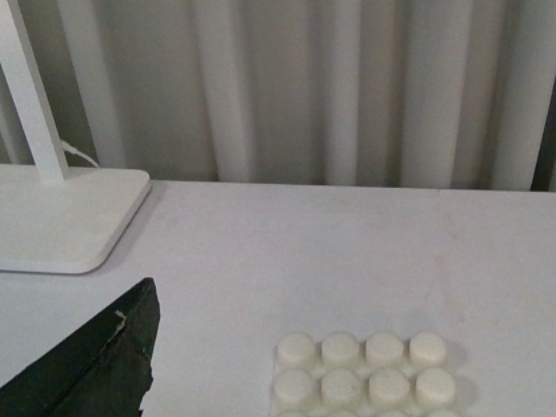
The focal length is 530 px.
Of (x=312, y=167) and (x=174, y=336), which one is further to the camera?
(x=312, y=167)

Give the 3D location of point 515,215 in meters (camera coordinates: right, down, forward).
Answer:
(0.248, 0.007, 0.538)

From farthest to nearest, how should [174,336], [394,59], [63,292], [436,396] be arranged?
[394,59], [63,292], [174,336], [436,396]

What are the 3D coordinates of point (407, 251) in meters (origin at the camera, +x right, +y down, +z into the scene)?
(0.123, 0.040, 0.502)

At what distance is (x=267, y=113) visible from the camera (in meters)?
0.62

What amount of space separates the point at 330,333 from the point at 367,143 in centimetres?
26.5

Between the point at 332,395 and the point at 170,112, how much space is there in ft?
1.30

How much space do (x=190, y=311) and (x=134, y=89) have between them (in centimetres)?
29.7

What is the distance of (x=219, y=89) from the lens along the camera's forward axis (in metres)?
0.59

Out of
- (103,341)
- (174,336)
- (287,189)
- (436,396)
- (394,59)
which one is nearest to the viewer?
(103,341)

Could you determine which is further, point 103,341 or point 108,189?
point 108,189

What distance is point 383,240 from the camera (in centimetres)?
51.8

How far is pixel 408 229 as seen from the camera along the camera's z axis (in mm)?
530

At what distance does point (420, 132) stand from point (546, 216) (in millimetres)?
157

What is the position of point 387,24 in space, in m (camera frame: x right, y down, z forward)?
(0.113, -0.191, 0.532)

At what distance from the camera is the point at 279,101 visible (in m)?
0.61

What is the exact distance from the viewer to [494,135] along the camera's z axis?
0.58 meters

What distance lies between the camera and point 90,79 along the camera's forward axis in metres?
0.60

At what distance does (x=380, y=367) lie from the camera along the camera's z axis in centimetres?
39.0

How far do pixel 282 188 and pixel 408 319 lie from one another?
9.18 inches

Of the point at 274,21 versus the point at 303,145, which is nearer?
the point at 274,21

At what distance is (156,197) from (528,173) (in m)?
0.41

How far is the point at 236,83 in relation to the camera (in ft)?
1.90
